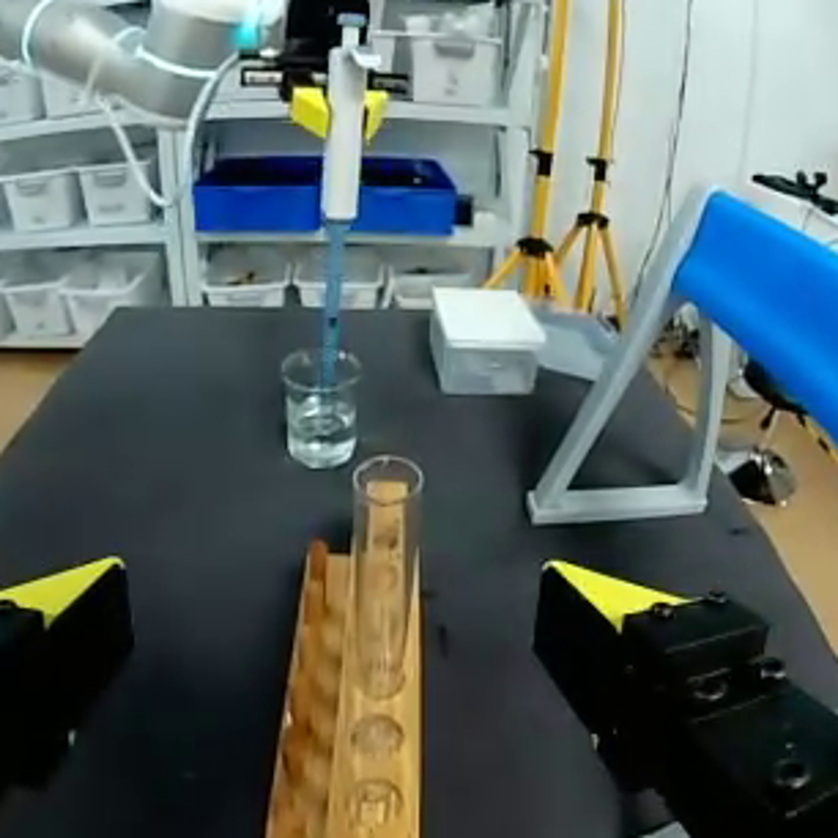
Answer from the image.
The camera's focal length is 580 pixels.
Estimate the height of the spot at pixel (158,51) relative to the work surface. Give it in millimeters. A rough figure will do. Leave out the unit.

343

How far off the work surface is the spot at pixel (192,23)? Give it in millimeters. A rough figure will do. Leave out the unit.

368

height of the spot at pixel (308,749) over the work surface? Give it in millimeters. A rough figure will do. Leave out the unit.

17

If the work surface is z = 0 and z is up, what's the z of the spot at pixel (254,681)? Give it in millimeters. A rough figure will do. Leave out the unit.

0

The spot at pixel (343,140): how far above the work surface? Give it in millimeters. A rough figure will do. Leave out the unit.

264

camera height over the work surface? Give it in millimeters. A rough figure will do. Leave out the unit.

316

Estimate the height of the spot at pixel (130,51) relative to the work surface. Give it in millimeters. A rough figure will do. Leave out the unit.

348

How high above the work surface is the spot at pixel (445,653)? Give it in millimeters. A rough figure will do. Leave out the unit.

0

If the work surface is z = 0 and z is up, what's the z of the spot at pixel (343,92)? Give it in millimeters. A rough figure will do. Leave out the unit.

298

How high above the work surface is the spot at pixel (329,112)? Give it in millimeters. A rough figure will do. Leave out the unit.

283

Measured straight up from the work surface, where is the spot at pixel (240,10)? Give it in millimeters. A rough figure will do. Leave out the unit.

381

